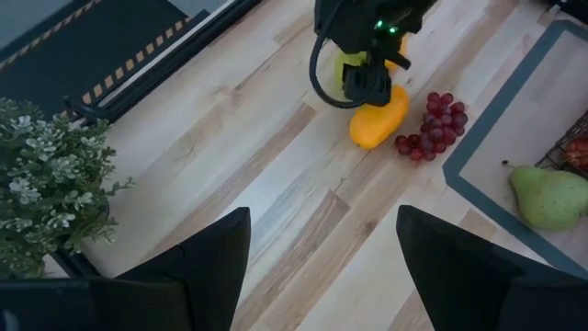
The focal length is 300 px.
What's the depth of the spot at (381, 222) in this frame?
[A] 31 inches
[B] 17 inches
B

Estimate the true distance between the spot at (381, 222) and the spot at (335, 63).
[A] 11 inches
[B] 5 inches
A

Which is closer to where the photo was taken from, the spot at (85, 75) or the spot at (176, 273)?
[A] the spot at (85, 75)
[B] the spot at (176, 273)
B

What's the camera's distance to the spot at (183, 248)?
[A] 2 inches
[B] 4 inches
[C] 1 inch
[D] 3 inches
D

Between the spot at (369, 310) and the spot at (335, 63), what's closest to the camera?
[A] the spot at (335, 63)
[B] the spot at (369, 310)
B

